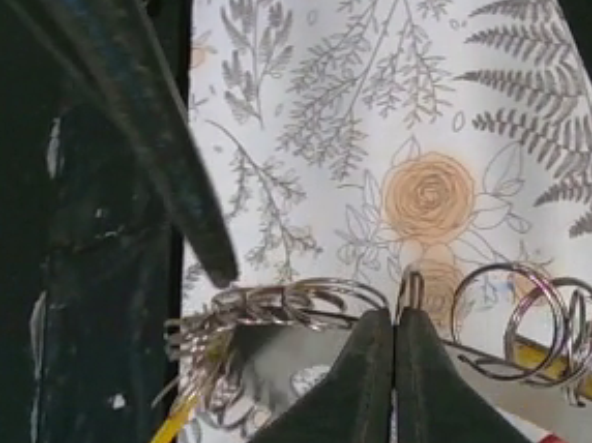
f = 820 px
### Along the viewing direction, how far away is the spot at pixel (44,359)? Tell me briefly.
39.1 cm from the camera.

### Does the spot at pixel (71,40) appear deeper in the image than the spot at pixel (439,125)?
nope

### What's the distance to the spot at pixel (452,3) from the camera position? Tell me briefly.
The camera is 36.0 cm from the spot at pixel (452,3).

